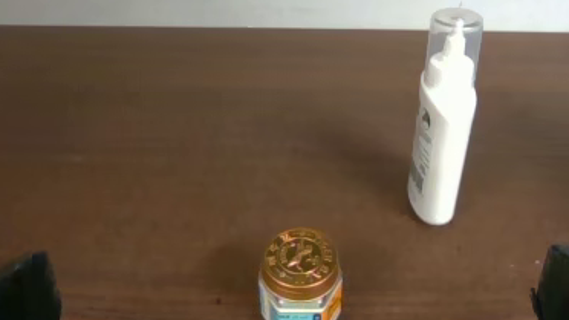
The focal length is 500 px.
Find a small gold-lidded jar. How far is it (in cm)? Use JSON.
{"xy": [299, 282], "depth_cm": 24.7}
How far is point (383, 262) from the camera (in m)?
0.314
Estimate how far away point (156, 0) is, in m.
0.634
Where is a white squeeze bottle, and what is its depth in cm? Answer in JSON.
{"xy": [448, 100], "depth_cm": 29.5}
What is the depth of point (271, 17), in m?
0.635
